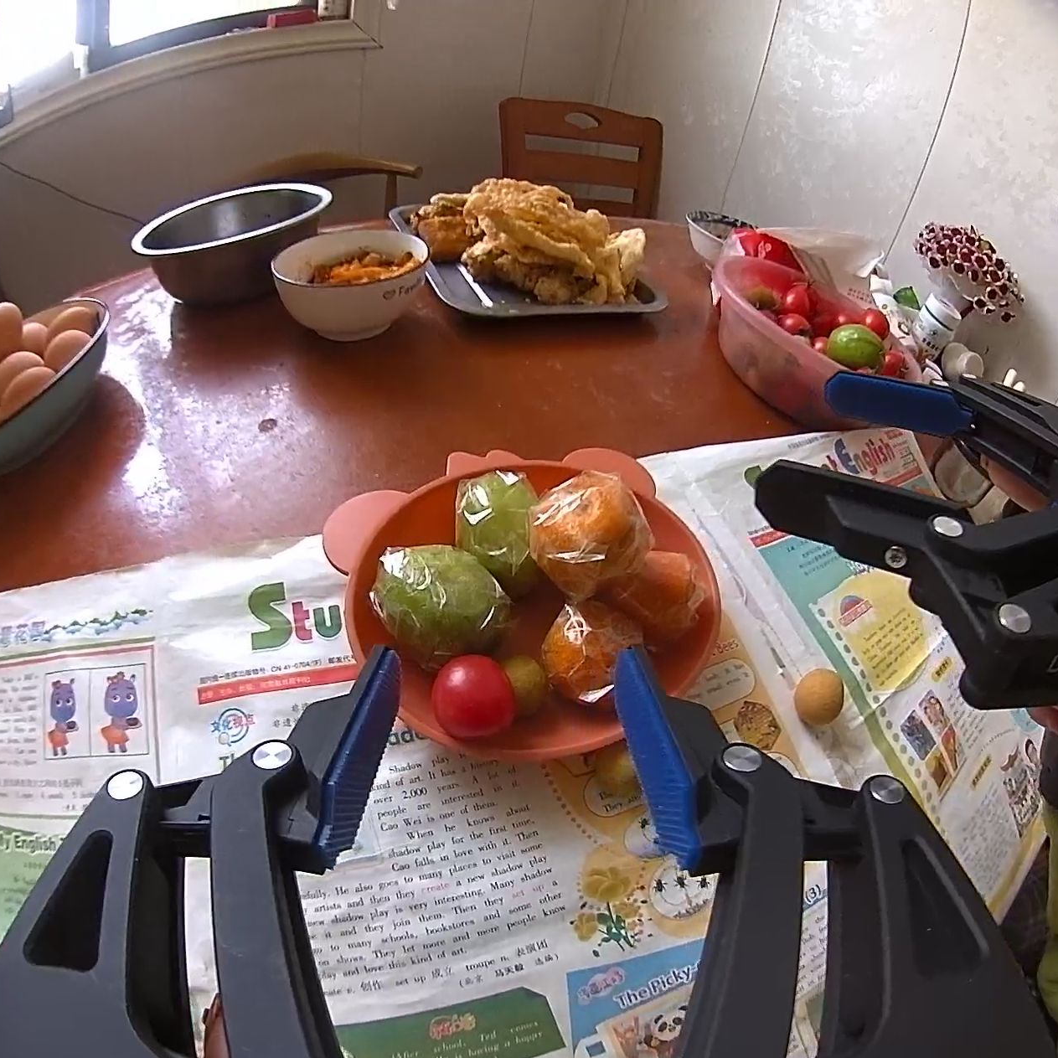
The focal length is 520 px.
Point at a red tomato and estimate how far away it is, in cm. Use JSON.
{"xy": [470, 694], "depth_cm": 15.9}
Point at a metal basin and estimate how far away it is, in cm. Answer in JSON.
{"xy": [209, 251], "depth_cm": 29.6}
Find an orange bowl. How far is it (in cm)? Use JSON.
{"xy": [372, 523], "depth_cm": 21.0}
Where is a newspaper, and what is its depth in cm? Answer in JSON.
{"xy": [507, 931], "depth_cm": 14.0}
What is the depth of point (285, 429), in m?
0.277
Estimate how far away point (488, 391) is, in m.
0.318
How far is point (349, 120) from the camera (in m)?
0.797
